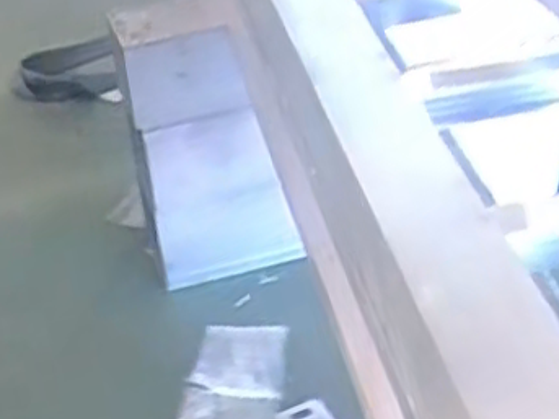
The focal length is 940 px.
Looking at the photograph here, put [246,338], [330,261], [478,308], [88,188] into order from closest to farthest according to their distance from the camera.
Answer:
[478,308], [330,261], [246,338], [88,188]

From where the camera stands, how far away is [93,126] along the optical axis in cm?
130.8

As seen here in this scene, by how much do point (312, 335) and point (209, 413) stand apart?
0.147 metres

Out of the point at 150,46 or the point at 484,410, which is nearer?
the point at 484,410

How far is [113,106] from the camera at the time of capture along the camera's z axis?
4.386 ft

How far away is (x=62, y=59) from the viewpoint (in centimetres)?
146.8

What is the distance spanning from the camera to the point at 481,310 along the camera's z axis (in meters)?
0.397

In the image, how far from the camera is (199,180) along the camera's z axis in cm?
103.8

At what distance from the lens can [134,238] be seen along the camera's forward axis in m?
1.167

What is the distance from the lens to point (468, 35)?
649mm

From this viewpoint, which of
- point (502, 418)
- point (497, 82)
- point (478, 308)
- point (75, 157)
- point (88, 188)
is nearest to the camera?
point (502, 418)

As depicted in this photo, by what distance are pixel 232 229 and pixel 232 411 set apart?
0.225 m

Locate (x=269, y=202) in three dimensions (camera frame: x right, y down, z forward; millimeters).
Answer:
(-11, -7, 1055)

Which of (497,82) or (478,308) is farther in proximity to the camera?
(497,82)

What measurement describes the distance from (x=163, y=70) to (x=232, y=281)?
0.270 metres

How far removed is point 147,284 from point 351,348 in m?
0.554

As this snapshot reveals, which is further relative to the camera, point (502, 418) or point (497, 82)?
point (497, 82)

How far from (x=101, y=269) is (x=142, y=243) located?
6.1 cm

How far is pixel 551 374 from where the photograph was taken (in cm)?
35.0

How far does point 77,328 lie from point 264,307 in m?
0.216

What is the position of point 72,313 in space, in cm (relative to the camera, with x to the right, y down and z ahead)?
(-24.3, 12.2, 108.2)

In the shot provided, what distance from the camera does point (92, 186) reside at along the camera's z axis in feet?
3.896

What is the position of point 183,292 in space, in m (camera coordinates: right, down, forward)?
(-0.111, 0.096, 1.078)
